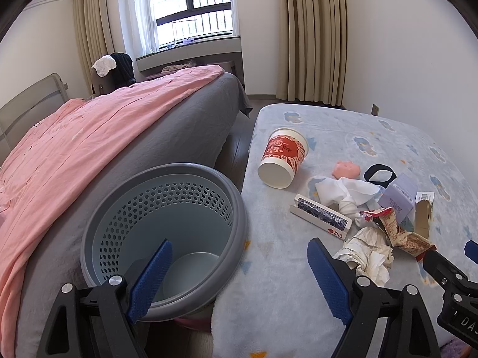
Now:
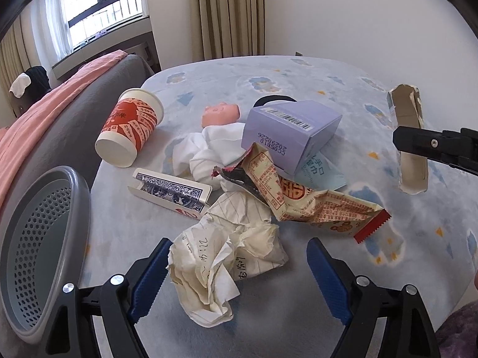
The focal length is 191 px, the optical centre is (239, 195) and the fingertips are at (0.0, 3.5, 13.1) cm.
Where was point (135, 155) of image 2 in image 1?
[290, 182]
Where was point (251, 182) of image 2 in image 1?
[382, 225]
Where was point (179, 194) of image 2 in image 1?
[333, 220]
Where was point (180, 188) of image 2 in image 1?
[333, 216]
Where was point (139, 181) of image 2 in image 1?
[300, 204]
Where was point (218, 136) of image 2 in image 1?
[351, 187]
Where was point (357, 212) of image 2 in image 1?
[421, 244]
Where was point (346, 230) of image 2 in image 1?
[414, 253]
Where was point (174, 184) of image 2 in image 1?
[329, 213]
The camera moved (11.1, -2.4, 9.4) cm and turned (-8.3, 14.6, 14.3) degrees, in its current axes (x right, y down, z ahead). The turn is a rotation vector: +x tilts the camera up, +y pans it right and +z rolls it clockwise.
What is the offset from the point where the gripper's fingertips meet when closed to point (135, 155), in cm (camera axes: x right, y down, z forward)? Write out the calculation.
In image 1: (290, 182)
Lens distortion: too large to triangulate
Depth ~ 18.9 cm
Right of the camera ~ -11.8 cm
Down from the camera ~ -4.5 cm
From the fingertips = (right, down, depth) - fingertips = (-11.8, -4.5, 18.9) - (0.0, 3.5, 13.1) = (-11.8, -8.0, 5.8) cm
Would the fingertips close on that exact spot? no
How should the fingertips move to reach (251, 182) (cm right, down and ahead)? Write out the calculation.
In image 1: (382, 225)
Lens distortion: too large to triangulate
Depth ~ 11.3 cm
Right of the camera = (x - centre x) * depth / focal length = (251 - 239) * 11.3 / 191 = 0.7 cm
Down from the camera = (y - centre y) * depth / focal length = (182 - 195) * 11.3 / 191 = -0.8 cm
From the fingertips = (right, down, depth) - fingertips = (0.7, -0.8, 11.3) - (0.0, 3.5, 13.1) = (0.7, -4.3, -1.8) cm
Would the fingertips close on that exact spot? no
